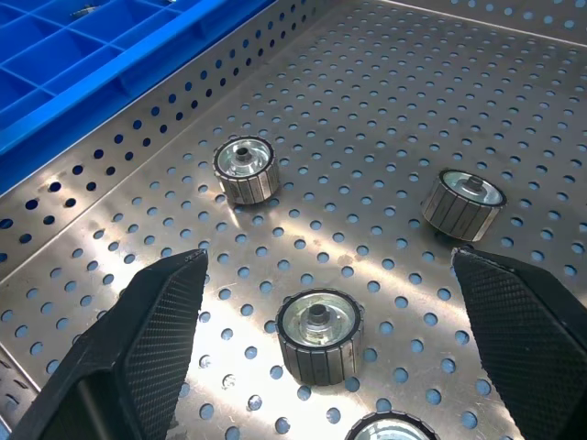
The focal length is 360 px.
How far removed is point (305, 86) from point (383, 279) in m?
0.19

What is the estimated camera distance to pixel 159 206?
249mm

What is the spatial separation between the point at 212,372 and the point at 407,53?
313mm

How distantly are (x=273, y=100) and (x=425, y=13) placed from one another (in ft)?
0.63

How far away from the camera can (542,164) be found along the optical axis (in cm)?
24.3

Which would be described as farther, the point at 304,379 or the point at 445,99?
the point at 445,99

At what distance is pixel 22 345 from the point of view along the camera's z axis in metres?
0.20

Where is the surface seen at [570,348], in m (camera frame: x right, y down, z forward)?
(0.049, 0.023, 0.062)

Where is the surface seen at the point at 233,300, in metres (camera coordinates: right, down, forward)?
(-0.031, 0.046, 0.206)

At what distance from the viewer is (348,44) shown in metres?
0.35

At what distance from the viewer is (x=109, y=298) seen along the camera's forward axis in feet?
0.69

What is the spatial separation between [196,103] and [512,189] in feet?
0.78

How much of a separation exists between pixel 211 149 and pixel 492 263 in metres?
0.23

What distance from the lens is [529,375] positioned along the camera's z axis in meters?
0.07

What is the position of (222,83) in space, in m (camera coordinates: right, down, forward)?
(-0.057, -0.115, 0.307)

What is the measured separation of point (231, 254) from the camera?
0.22m

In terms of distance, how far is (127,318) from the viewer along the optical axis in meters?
0.07

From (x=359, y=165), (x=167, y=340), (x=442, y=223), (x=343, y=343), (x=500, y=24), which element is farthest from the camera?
(x=500, y=24)

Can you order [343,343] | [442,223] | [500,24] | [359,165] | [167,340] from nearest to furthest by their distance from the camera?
1. [167,340]
2. [343,343]
3. [442,223]
4. [359,165]
5. [500,24]

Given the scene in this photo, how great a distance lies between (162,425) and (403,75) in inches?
12.53

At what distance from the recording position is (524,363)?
72mm

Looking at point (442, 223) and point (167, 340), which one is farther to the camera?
point (442, 223)

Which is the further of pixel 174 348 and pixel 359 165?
pixel 359 165
